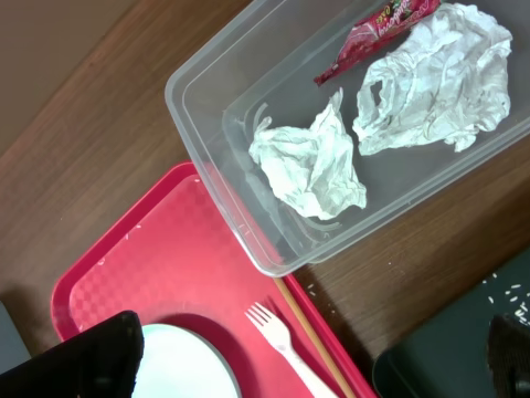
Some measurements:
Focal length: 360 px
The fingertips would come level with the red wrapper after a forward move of 0.28m.
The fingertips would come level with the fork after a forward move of 0.20m.
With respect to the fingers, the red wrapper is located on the right.
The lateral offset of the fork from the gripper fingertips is 0.05m to the left.
